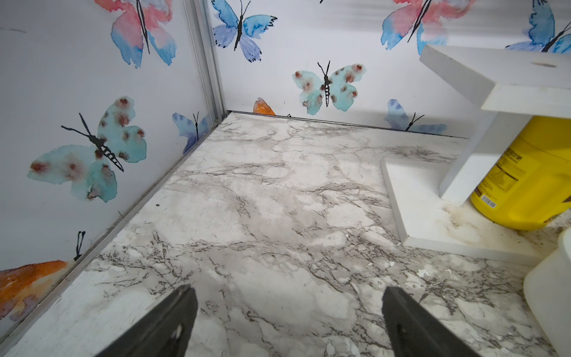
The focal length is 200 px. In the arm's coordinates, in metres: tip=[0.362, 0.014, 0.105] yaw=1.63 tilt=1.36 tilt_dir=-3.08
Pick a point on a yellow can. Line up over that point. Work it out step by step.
Yellow can: at (522, 195)
Where the gripper would land: (284, 355)
Gap right in the image ≈ 0.238 m
Gap up in the image ≈ 0.108 m
Image right, in the arm's axes = (cos(yaw), sin(yaw)) = (cos(1.63), sin(1.63)) = (-0.059, 0.998)
Image up, in the arm's axes = (-sin(yaw), cos(yaw)) = (-0.998, -0.059)
Move = gap right * image right + gap up * image up = 0.238 * (-0.059, 0.998) + 0.108 * (-0.998, -0.059) = (-0.122, 0.231) m
New position = tip + move = (0.362, 0.014) + (-0.122, 0.231) = (0.240, 0.245) m
Distance to move = sqrt((-0.122)^2 + 0.231^2) = 0.261 m
Lined up before the move (within 0.02 m)? 0.261 >= 0.02, so no
